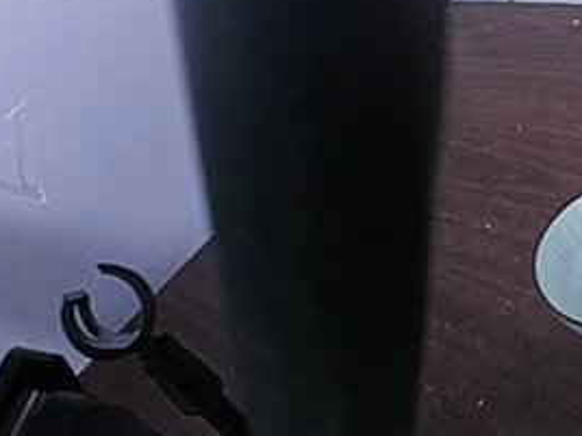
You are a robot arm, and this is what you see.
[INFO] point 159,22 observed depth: 27.8 inches
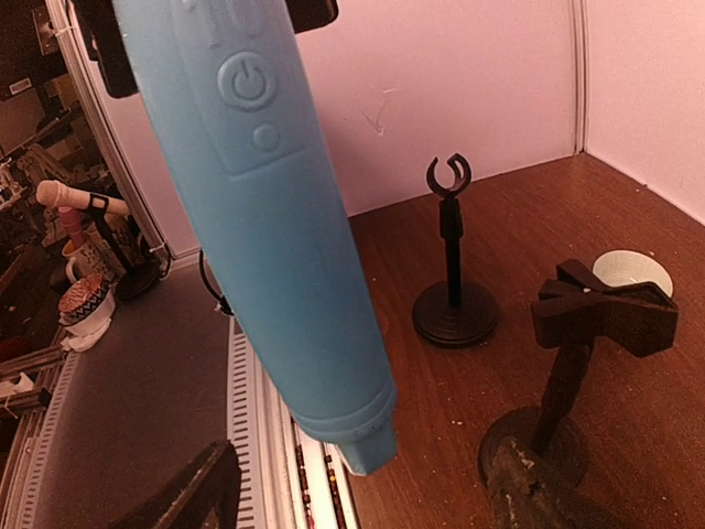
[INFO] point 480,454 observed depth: 12.2 inches
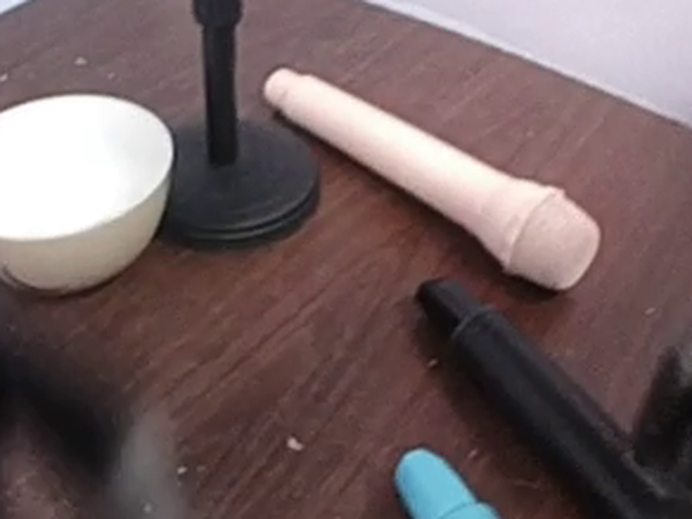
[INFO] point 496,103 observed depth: 21.7 inches
